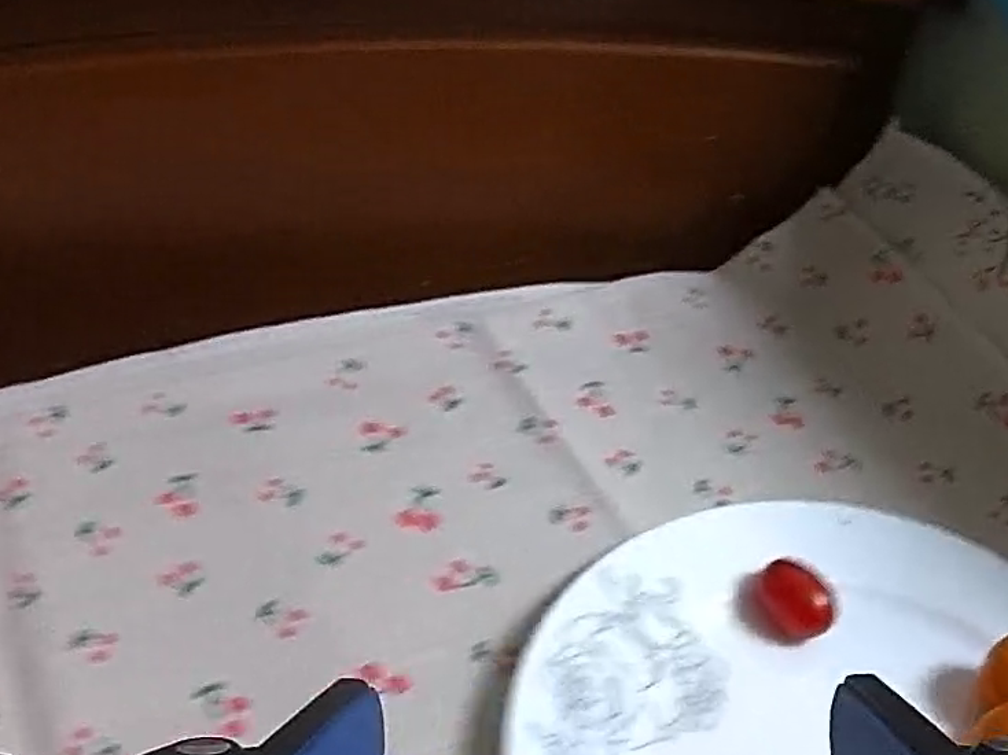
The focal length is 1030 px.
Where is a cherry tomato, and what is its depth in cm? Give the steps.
Pixel: (794, 595)
Endpoints: (762, 569), (825, 632)
Apparent size = sqrt((825 - 762)^2 + (632 - 569)^2) = 89 px
Actual size: about 2.7 cm
Depth = focal length * actual size / apparent size = 1030 * 2.7 / 89 = 31.2 cm
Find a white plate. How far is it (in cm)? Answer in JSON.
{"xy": [663, 737], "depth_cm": 26.8}
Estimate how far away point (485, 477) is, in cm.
33.6
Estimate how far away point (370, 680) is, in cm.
27.0
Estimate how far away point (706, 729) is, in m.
0.274
